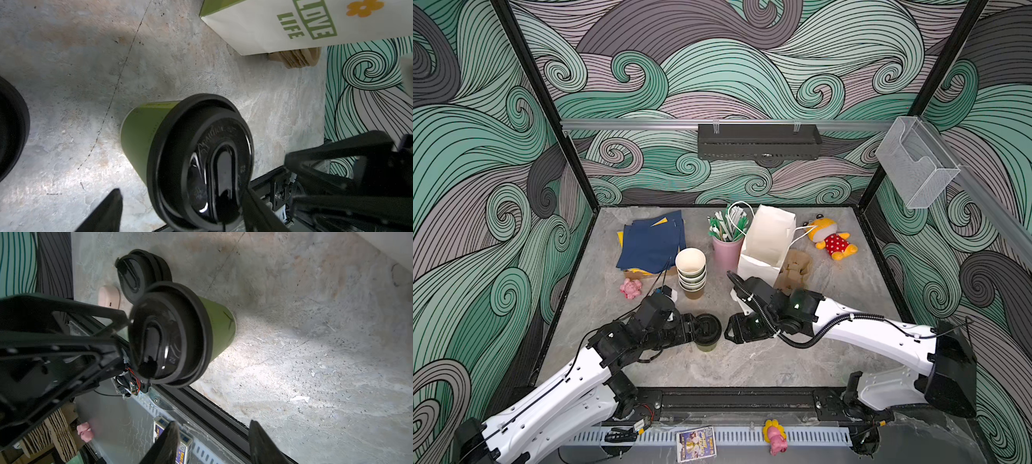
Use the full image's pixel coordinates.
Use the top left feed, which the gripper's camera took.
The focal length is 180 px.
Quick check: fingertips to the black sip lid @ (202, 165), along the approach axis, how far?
17 millimetres
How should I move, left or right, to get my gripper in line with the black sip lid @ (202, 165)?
right
